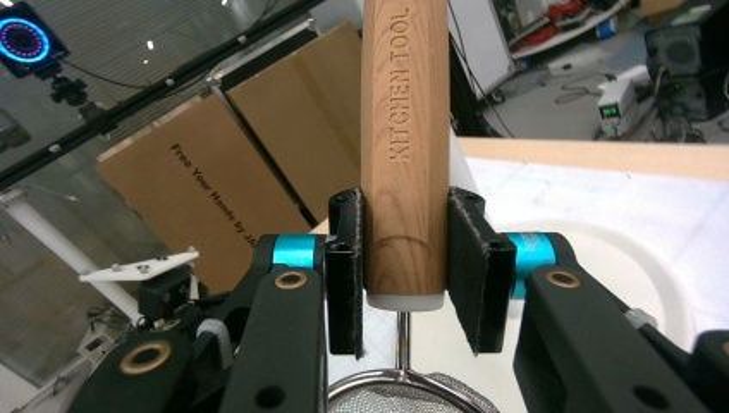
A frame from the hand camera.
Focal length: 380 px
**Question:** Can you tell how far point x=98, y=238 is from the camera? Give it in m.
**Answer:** 2.394 meters

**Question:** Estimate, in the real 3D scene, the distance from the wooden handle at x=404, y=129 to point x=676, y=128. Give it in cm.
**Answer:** 174.9 centimeters

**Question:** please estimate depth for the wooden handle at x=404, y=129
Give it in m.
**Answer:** 0.089 meters

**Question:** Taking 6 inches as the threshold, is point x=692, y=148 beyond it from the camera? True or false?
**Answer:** true

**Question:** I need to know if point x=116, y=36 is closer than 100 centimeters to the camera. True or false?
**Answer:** false

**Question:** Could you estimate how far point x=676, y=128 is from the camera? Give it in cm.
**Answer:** 137.8 centimeters

